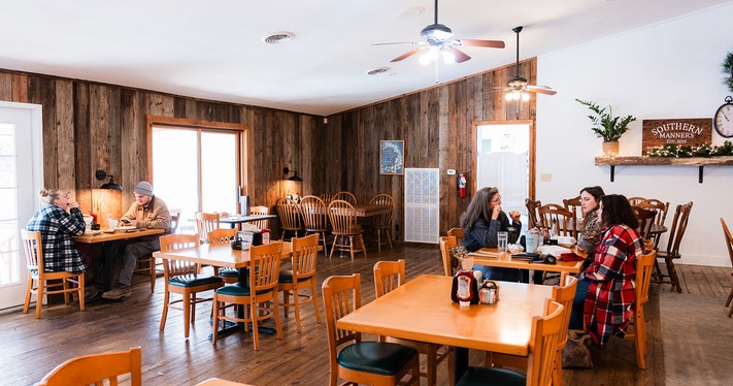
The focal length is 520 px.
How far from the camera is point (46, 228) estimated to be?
16.5 feet

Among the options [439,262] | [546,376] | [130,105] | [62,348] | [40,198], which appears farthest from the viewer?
[439,262]

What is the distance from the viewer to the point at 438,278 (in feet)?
10.6

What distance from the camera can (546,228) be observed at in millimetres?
5978

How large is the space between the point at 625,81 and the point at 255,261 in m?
6.35

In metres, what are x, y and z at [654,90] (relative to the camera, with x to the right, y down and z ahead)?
(4.23, -1.51, 7.46)

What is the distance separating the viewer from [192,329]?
14.9 feet

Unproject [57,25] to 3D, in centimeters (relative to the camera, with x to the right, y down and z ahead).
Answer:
(-243, -132, 412)

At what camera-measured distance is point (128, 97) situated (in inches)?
248

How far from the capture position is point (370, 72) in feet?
23.4

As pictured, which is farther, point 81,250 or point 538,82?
point 538,82

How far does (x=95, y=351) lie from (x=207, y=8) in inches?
110

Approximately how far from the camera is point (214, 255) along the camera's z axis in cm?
434

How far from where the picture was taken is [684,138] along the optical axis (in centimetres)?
733

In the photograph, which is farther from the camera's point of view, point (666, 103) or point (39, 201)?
point (666, 103)

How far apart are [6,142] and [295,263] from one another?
3273 millimetres

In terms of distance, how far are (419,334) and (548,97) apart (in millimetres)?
6957

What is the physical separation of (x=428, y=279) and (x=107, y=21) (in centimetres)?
322

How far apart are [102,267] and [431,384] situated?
4.33 m

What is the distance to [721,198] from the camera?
7184mm

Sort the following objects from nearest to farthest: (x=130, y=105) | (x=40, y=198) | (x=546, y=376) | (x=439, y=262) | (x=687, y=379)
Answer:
(x=546, y=376), (x=687, y=379), (x=40, y=198), (x=130, y=105), (x=439, y=262)

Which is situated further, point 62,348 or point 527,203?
point 527,203

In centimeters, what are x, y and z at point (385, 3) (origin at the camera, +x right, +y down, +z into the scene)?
(17, -171, 465)
